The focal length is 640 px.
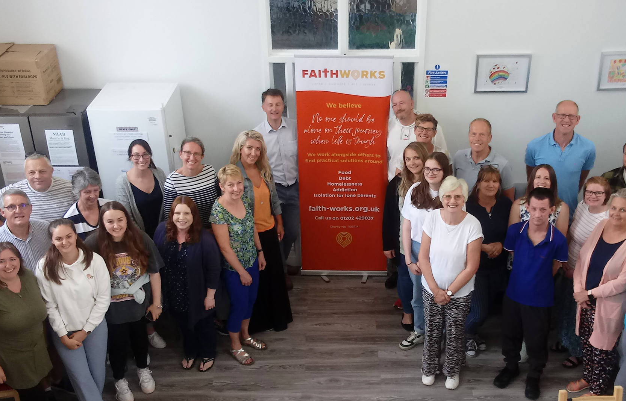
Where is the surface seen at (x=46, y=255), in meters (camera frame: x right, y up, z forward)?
(-1.49, -0.31, 3.60)

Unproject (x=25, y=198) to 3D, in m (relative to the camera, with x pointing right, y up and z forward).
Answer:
(-1.68, 0.01, 3.79)

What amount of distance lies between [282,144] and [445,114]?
139 centimetres

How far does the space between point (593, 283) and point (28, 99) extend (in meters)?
4.29

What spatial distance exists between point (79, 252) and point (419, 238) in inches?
83.8

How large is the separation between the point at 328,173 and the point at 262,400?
6.50 feet

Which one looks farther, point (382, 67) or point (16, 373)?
point (382, 67)

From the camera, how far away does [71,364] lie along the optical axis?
3.79 m

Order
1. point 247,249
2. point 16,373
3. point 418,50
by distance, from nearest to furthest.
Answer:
1. point 16,373
2. point 247,249
3. point 418,50

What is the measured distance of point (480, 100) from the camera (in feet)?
17.4

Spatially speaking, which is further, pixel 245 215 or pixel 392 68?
pixel 392 68

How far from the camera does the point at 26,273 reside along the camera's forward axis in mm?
3561

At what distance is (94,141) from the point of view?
15.9 ft

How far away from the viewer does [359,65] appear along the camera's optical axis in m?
5.12

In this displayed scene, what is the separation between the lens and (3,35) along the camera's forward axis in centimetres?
519

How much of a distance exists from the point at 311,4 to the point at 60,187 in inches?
95.0

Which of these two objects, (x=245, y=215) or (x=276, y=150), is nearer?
(x=245, y=215)

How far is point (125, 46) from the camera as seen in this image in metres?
5.26

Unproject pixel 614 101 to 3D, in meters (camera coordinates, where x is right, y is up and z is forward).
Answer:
(2.48, 0.81, 5.24)

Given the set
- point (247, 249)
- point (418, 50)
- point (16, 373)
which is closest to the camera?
point (16, 373)

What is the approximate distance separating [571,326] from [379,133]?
2089 mm

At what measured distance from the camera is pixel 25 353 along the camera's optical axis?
3698mm

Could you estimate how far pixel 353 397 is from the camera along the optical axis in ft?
14.3
